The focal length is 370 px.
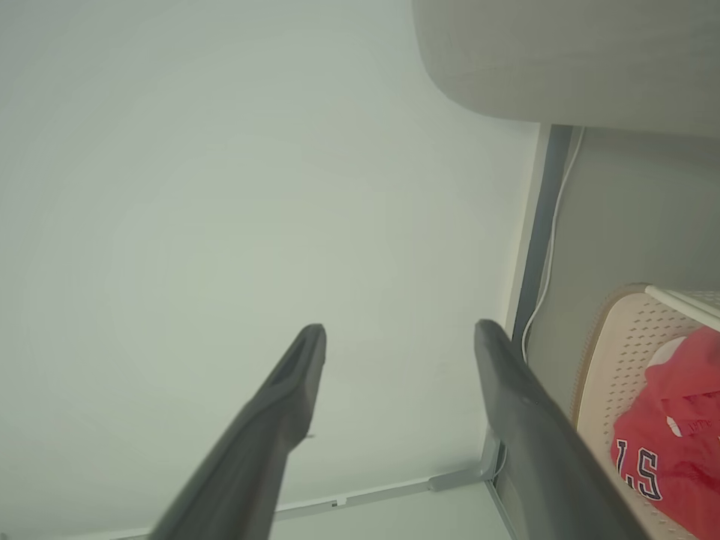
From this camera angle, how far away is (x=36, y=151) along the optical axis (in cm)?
57.0

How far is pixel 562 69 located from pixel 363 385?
0.76 metres

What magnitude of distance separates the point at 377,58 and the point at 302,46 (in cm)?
11.4

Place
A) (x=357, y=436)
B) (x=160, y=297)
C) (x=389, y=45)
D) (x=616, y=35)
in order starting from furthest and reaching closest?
(x=357, y=436), (x=160, y=297), (x=389, y=45), (x=616, y=35)

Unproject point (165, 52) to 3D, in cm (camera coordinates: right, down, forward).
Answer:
(-26.9, -30.1, 55.1)

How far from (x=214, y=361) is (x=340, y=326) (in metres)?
0.26

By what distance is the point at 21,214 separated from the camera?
1.963 ft

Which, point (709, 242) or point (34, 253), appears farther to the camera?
point (34, 253)

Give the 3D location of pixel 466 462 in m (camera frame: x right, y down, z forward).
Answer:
(0.319, 0.578, 1.035)

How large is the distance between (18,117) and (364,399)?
78.2 cm

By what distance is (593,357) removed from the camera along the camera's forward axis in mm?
442

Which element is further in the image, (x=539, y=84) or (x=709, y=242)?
(x=709, y=242)

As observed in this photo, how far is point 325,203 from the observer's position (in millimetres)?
674

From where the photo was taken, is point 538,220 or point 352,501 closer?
point 538,220

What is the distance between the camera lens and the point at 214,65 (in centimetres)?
56.8

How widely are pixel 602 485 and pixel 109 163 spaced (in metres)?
0.71

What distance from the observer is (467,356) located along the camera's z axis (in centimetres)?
87.2

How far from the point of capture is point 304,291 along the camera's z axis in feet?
2.41

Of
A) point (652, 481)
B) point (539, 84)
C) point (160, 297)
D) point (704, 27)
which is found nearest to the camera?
point (704, 27)

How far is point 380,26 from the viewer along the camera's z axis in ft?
1.90

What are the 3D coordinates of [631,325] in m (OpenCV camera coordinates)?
(0.341, 0.069, 0.423)

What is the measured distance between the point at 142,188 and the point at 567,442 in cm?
68.8

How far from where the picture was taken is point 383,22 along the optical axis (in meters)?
0.58
